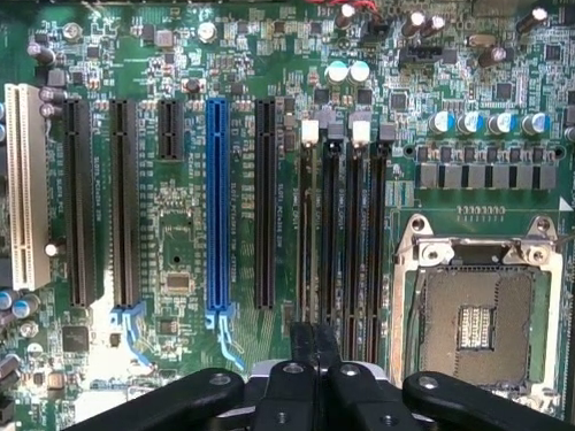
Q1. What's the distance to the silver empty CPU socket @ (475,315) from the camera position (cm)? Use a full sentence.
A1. In camera coordinates, the silver empty CPU socket @ (475,315) has a depth of 20.5 centimeters.

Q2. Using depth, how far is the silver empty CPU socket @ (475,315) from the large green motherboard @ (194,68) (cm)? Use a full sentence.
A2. Going straight from the silver empty CPU socket @ (475,315) to the large green motherboard @ (194,68) covers 16.4 centimeters.

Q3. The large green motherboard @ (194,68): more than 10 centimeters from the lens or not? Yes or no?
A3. yes

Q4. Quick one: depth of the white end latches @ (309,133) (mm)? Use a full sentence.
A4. The white end latches @ (309,133) is at a depth of 179 millimeters.

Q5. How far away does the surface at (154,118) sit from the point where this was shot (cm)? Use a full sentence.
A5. The surface at (154,118) appears at a camera distance of 19.2 centimeters.

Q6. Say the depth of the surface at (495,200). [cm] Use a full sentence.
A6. From the viewpoint of this photo, the surface at (495,200) is 20.1 centimeters away.

